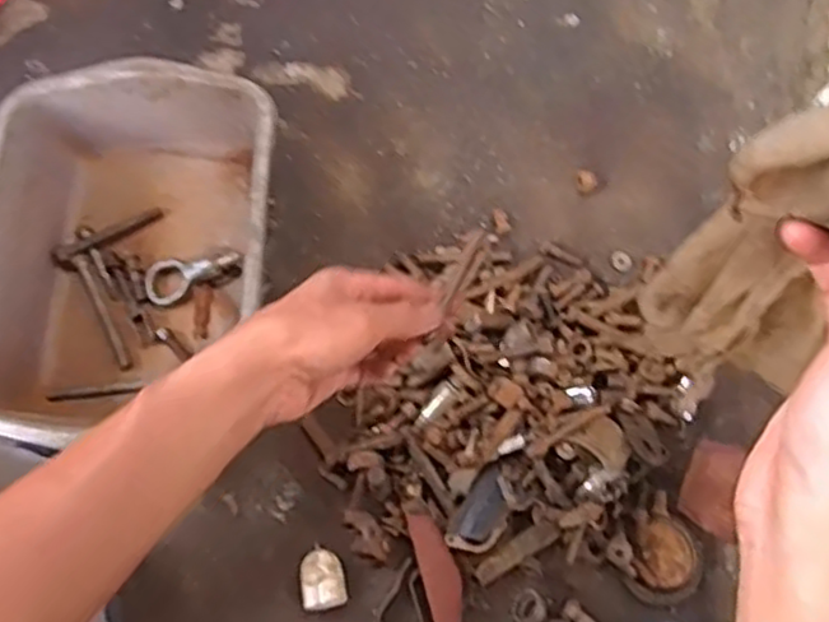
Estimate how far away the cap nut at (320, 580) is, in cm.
70.0
